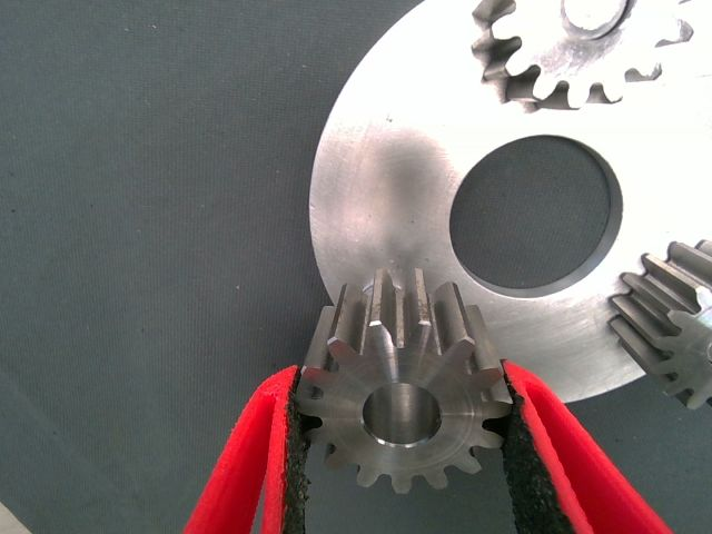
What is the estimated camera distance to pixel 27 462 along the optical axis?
193 mm

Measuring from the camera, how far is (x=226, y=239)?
0.143 meters

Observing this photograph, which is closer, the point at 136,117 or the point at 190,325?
the point at 136,117

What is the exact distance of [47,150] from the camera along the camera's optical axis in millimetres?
137

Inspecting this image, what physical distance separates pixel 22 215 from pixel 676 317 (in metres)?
0.202

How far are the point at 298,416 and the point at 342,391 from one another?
11 millimetres

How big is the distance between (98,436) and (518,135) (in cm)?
20.1

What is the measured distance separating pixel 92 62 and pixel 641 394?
210mm

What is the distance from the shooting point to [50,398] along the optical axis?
0.177 meters

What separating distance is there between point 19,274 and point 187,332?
65mm

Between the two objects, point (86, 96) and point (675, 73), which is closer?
point (675, 73)

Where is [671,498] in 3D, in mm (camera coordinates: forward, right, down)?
(167, 123, 88)

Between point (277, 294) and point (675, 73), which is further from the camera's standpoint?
point (277, 294)

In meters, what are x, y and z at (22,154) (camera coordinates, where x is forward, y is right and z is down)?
(0.139, -0.110, -0.040)

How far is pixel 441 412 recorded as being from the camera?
8.4 cm

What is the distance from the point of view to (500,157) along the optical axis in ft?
0.407

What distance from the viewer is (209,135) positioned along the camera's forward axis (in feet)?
0.430

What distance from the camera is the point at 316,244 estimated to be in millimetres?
132

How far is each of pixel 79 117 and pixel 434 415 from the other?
137mm

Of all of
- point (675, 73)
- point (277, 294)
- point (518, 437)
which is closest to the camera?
point (518, 437)

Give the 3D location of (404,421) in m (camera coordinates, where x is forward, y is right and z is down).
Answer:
(0.089, 0.009, 0.030)

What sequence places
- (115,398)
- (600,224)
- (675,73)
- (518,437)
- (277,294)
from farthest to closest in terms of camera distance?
(115,398) → (277,294) → (600,224) → (675,73) → (518,437)

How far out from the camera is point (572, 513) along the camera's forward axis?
6.0 cm
